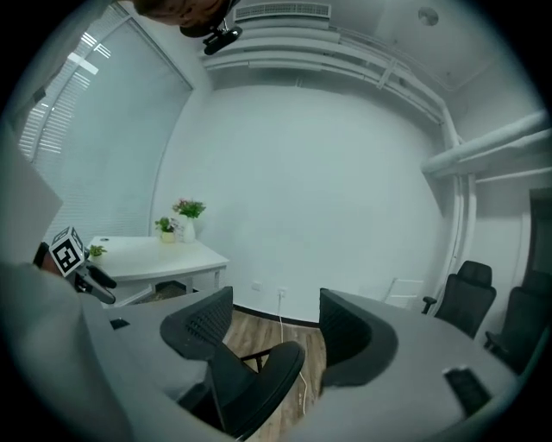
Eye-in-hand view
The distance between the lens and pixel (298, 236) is 115 cm.
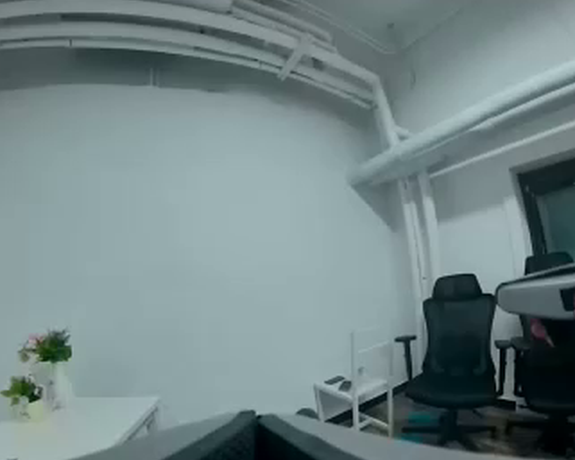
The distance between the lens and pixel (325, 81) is 214 cm.
